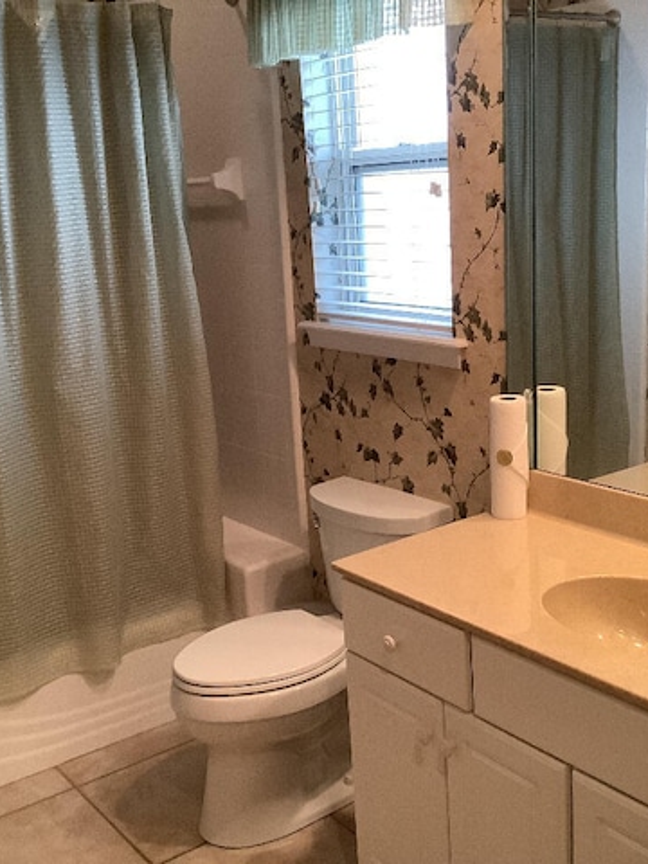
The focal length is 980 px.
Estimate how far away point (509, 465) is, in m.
2.04
